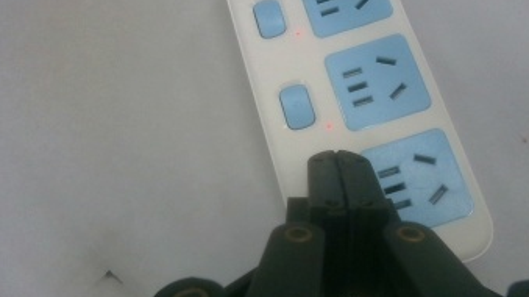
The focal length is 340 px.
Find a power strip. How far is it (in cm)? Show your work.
Position in the image: (345, 91)
Edges: (269, 145), (433, 77)
Size in the image = √((433 − 269)² + (145 − 77)²) = 178 px
True size ≈ 6.9 cm
Depth = focal length × true size ÷ size in the image = 340 × 6.9 ÷ 178 = 13.2 cm
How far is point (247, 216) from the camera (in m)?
0.15
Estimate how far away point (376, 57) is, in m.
0.13
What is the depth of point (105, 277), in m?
0.15
